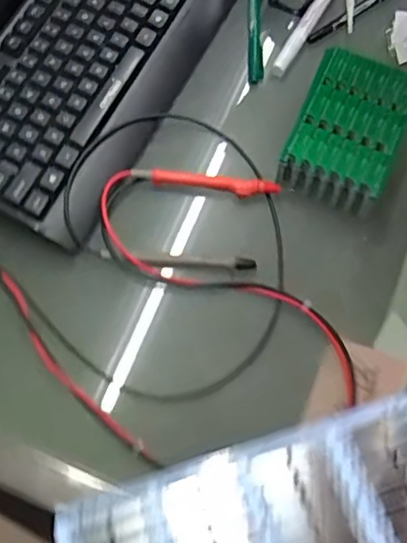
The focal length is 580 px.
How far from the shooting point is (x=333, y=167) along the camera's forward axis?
1.601 feet

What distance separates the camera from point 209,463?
0.689 ft

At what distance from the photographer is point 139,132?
523mm

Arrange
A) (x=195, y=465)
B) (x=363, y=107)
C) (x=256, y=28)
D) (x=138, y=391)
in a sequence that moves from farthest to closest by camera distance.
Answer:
(x=256, y=28) > (x=363, y=107) > (x=138, y=391) > (x=195, y=465)

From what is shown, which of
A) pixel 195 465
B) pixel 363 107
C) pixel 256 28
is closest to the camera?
pixel 195 465

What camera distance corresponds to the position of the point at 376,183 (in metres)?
0.49

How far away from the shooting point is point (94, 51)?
20.44 inches

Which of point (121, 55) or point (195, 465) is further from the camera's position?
point (121, 55)

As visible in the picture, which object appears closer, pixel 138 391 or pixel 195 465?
pixel 195 465

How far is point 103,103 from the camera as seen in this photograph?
1.664 feet

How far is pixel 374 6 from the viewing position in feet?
1.92

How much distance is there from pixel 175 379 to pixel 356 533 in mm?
278

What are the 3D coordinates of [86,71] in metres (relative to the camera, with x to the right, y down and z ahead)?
(-0.103, -0.177, 0.513)

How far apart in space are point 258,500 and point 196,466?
0.03 metres

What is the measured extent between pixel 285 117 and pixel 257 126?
0.03 m

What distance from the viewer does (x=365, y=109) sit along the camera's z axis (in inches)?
19.85

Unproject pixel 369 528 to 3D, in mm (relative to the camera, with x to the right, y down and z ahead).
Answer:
(55, 84, 193)

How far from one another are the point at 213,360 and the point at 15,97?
28.1 centimetres

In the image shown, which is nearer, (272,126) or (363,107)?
(363,107)

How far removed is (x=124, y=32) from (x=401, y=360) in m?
0.37

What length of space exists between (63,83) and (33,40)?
50mm

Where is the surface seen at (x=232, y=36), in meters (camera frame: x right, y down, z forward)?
(0.029, -0.241, 0.598)

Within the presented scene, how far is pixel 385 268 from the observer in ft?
2.28
